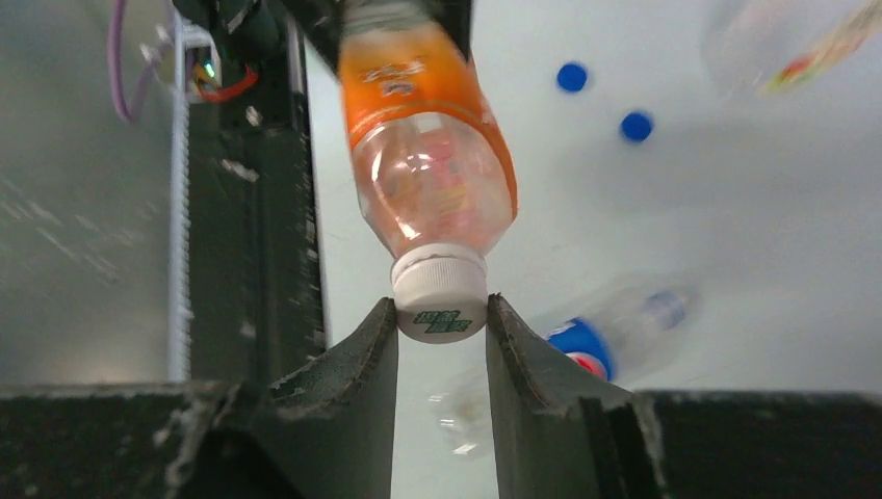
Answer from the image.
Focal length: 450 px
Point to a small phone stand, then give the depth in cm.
Can't see any small phone stand.
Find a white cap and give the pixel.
(x=440, y=299)
